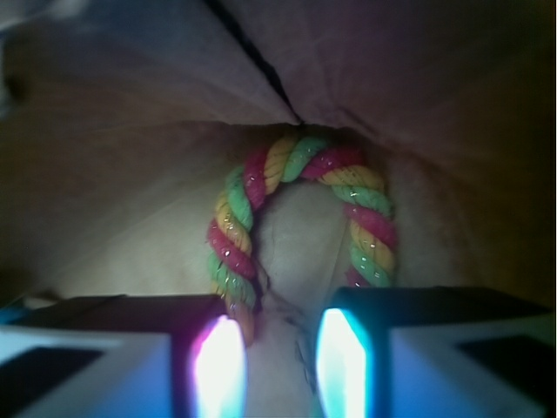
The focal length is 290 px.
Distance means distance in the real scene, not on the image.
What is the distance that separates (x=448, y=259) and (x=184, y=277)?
113 mm

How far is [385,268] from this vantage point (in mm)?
112

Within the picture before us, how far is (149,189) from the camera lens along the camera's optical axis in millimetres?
136

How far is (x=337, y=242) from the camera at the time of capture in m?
0.12

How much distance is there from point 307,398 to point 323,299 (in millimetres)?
41

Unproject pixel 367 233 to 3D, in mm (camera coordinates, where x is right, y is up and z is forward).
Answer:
(41, -8, 114)

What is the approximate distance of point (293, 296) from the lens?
0.394 ft

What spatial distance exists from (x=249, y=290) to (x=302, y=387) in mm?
46

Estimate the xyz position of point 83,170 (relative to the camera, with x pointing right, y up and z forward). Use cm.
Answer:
(-8.0, 1.9, 12.4)

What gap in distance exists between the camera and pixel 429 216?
116 mm

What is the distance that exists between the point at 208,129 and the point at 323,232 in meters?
0.07

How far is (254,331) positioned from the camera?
12.1 cm

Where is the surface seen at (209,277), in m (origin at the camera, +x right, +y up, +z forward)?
(-0.024, -0.028, 0.127)

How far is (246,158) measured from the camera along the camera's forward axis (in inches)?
5.06

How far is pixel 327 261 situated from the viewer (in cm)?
12.0

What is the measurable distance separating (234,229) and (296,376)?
6.6cm

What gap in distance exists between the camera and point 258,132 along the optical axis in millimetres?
132
